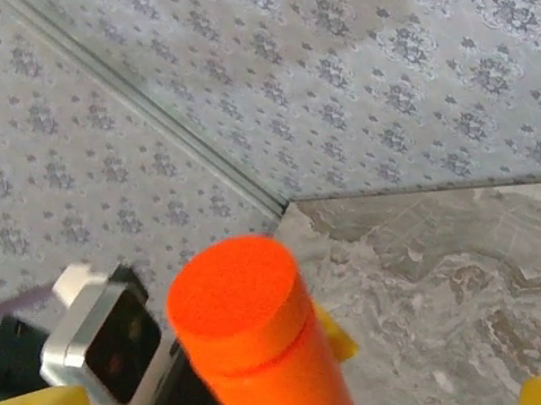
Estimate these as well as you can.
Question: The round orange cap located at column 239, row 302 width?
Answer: 4.8 cm.

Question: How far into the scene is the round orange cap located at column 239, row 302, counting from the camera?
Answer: 18.1 cm.

